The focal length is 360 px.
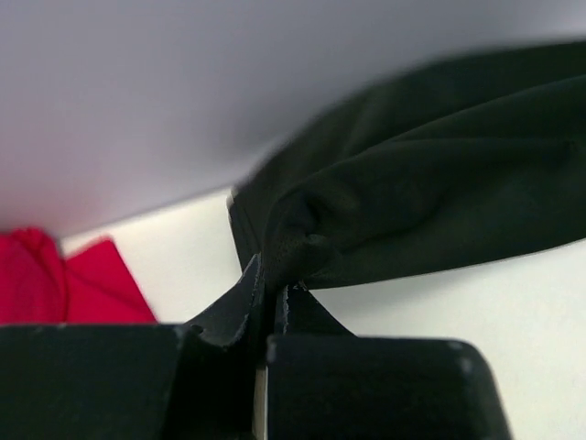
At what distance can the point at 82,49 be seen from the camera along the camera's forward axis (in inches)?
9.00

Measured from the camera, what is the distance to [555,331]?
48.8 centimetres

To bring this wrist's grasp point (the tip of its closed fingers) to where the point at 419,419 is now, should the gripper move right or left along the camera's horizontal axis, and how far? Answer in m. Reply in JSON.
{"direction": "right", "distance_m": 0.016}

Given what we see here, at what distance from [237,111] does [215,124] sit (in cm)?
2.6

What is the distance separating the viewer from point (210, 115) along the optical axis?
0.345 meters

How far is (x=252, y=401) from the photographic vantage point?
6.6 cm

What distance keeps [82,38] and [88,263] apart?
11.55 inches

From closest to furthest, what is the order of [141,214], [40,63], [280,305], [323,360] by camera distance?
[323,360], [280,305], [40,63], [141,214]

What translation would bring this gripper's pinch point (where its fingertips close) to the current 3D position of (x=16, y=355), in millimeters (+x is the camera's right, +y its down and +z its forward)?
(-19, -6, -117)

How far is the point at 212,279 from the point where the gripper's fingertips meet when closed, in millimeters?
329

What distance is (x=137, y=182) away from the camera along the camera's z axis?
0.403m

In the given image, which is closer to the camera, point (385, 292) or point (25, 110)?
point (25, 110)

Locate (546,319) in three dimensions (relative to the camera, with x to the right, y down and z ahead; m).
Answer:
(0.354, 0.135, 0.493)

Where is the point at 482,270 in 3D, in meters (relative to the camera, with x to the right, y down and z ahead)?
(0.273, 0.069, 0.508)

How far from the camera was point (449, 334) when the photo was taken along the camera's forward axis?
47.0cm

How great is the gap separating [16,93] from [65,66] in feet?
0.130

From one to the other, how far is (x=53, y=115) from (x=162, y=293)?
0.807 feet

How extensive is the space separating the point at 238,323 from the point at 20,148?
302mm

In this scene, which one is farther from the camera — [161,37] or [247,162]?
[247,162]

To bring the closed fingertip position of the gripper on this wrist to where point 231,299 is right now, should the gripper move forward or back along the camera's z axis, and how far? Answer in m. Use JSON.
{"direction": "back", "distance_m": 0.052}

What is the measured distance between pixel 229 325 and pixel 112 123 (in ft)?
0.930

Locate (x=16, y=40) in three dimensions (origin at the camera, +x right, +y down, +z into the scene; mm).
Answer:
(-160, -106, 207)

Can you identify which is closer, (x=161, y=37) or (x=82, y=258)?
(x=161, y=37)

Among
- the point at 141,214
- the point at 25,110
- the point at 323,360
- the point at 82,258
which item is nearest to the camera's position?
the point at 323,360

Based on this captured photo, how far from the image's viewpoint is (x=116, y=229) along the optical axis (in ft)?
1.535

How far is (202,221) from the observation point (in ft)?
1.596

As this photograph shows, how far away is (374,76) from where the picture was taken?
0.399m
